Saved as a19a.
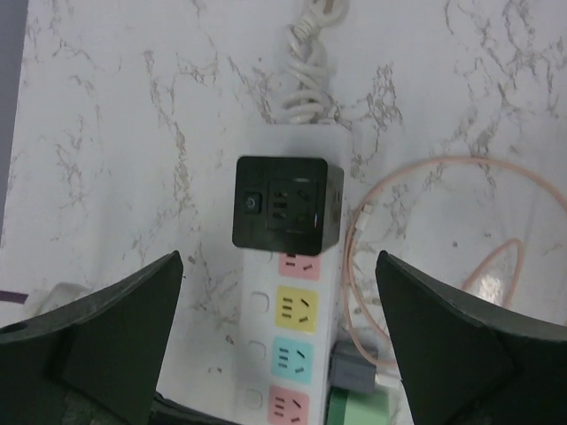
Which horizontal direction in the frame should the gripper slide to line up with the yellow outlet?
right

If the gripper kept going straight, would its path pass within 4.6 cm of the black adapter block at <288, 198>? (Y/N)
Y

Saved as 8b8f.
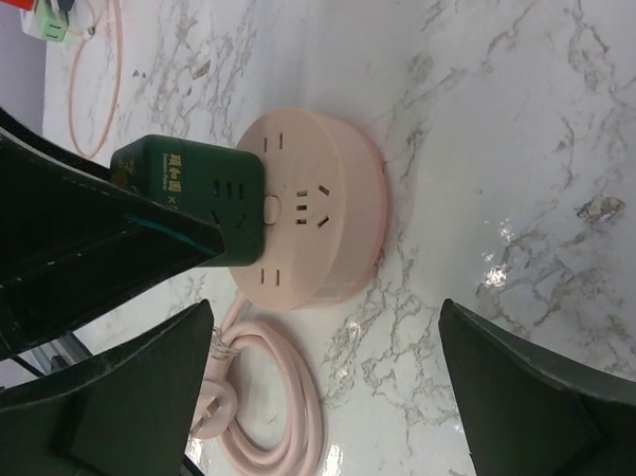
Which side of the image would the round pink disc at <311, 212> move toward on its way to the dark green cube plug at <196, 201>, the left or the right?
left

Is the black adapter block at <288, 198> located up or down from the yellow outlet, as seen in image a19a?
up

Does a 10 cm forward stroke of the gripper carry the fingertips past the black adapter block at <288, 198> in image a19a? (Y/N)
Y

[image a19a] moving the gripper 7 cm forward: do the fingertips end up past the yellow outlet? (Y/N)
Y

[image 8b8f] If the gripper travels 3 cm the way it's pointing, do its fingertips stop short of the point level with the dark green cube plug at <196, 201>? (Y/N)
Y

